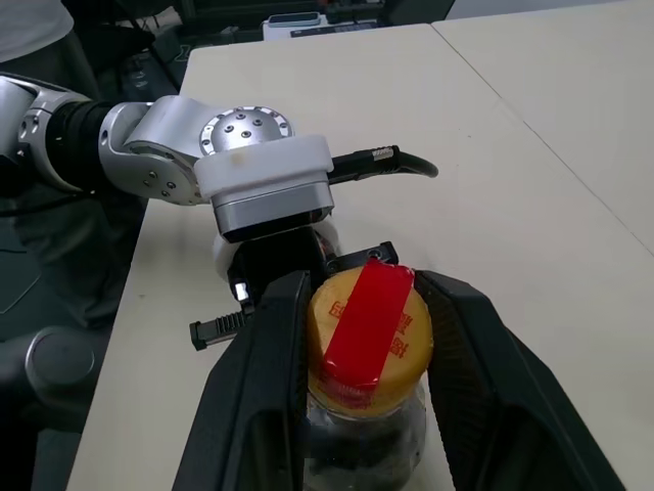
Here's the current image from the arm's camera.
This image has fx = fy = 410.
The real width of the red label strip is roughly 1.1 cm.
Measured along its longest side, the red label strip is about 2.6 cm.
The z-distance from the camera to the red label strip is 7.9 cm.
